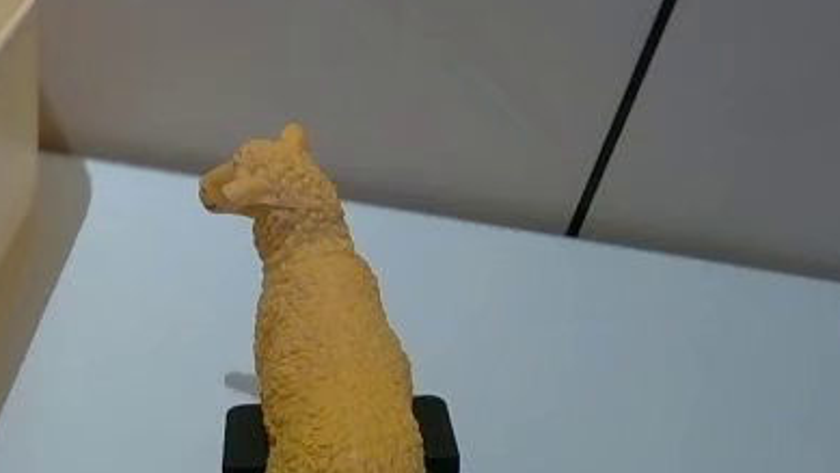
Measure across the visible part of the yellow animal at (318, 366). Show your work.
True span ≈ 2.9 cm
Edge pixels: (258, 379), (402, 348)
Span in the image = √((402 − 258)² + (379 − 348)²) = 147 px
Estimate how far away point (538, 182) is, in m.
0.328
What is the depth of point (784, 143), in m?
0.310
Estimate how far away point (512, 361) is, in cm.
27.7
